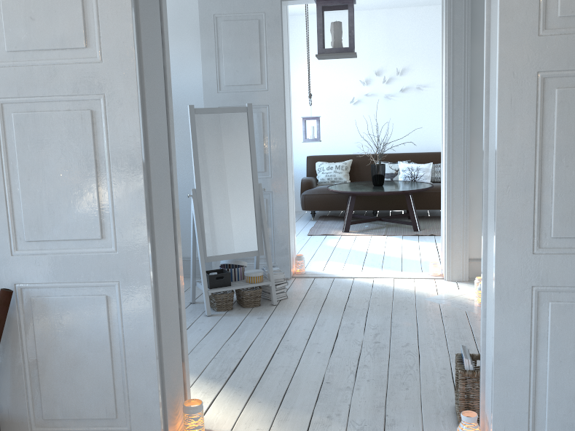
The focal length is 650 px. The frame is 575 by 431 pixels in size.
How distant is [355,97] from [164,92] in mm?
6807

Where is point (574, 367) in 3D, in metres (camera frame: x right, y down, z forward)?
(0.99, 0.52, 2.25)

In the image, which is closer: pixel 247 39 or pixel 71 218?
pixel 71 218

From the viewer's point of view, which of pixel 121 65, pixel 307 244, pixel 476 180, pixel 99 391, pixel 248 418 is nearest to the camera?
pixel 121 65

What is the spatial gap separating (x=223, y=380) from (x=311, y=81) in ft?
21.4

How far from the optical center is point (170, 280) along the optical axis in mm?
2707

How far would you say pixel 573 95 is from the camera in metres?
2.12

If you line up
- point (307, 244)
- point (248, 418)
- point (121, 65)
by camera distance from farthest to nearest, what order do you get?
point (307, 244), point (248, 418), point (121, 65)

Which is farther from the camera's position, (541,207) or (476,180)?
(476,180)

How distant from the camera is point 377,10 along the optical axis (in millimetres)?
8976

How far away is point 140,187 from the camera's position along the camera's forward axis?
2.44 metres

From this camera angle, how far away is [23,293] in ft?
8.27

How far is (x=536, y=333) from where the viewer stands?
7.42 feet

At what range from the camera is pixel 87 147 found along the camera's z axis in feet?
7.94

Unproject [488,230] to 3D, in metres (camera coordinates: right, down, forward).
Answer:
(0.77, 0.06, 2.50)

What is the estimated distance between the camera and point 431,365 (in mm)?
3555

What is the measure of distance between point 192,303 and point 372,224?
380 centimetres

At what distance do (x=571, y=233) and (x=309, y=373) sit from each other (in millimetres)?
1749

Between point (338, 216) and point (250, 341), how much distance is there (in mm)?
5068

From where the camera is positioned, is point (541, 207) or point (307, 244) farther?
point (307, 244)

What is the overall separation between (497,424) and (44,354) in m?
1.75

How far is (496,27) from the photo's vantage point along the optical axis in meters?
2.26

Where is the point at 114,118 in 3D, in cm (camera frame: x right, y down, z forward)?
(-65, -36, 240)
